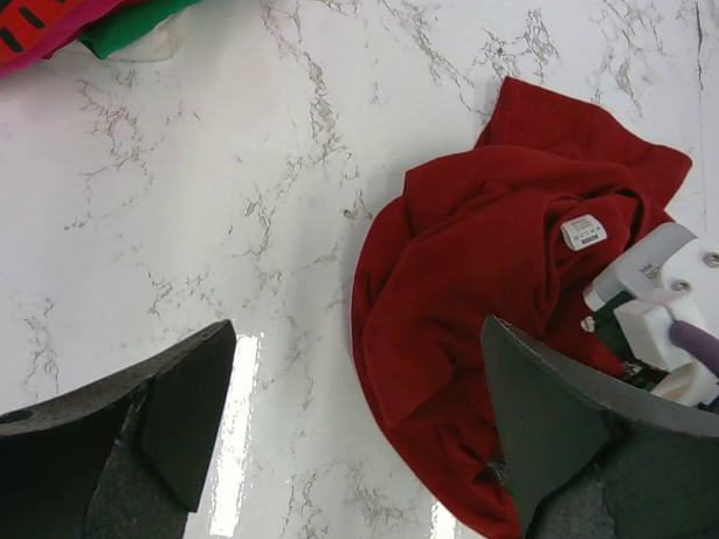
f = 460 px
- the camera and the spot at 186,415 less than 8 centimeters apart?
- no
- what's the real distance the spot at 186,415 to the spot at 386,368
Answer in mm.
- 184 millimeters
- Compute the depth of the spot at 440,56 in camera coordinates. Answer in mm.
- 374 millimeters
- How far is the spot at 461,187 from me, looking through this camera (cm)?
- 30.7 centimeters
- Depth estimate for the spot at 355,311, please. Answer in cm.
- 31.1 centimeters
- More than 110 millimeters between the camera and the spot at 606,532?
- no
